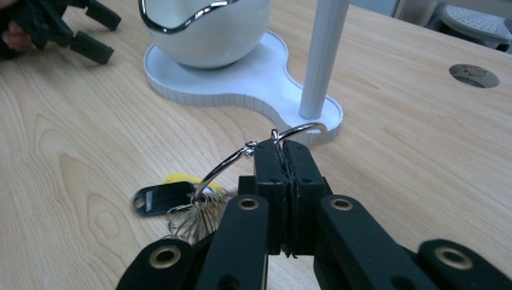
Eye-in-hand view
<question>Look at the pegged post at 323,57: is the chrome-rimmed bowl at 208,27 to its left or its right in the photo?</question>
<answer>Left.</answer>
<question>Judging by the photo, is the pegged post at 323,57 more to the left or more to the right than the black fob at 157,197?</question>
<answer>Right.</answer>
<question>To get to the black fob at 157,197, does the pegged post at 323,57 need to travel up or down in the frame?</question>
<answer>Down.</answer>
